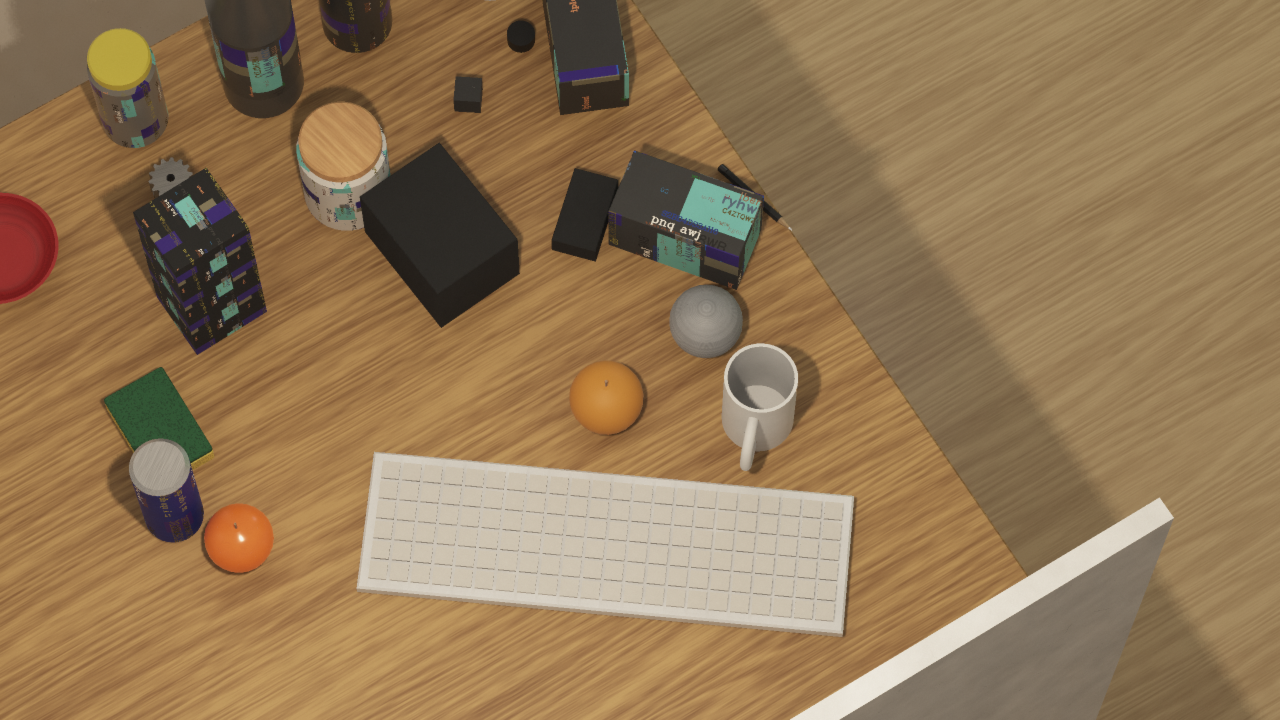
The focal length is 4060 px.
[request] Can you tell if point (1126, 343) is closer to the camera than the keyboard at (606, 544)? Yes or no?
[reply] No.
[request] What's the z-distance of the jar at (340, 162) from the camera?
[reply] 3.64 meters.
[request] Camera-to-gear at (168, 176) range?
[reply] 3.75 meters.
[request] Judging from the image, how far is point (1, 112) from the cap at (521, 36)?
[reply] 0.83 meters.
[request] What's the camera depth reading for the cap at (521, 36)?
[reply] 3.81 meters.
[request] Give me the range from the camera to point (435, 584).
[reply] 3.61 meters.
